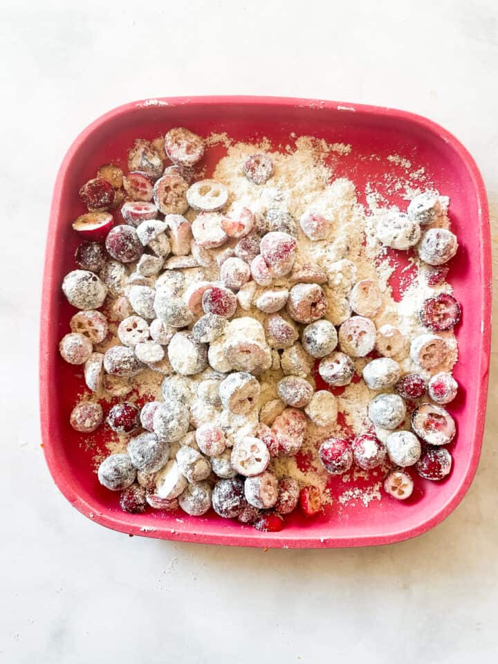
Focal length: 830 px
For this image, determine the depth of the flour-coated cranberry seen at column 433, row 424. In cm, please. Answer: Roughly 36.2cm.
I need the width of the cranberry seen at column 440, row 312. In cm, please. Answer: Roughly 1.6cm.
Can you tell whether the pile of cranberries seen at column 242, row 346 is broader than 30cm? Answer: No.
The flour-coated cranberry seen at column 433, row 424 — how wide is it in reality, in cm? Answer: Roughly 1.7cm.
